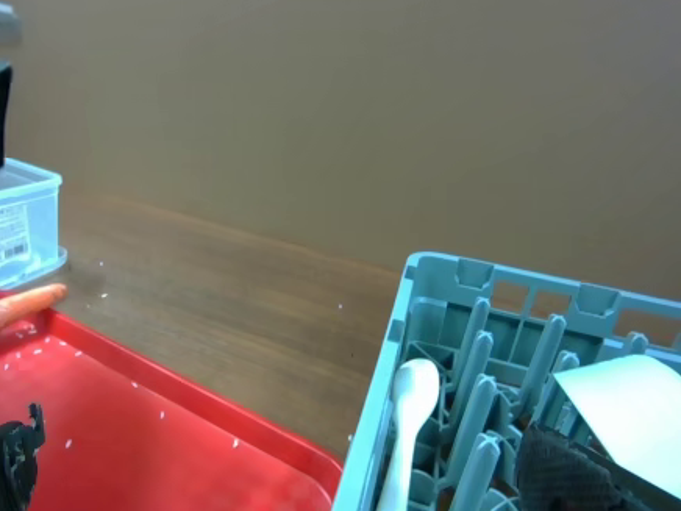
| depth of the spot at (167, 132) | 0.71 m. |
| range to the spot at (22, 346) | 0.39 m. |
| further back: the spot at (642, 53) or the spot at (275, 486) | The spot at (642, 53). |
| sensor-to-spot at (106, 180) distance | 0.78 m. |
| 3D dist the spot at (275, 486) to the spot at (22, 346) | 0.25 m. |
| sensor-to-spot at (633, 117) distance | 0.53 m. |
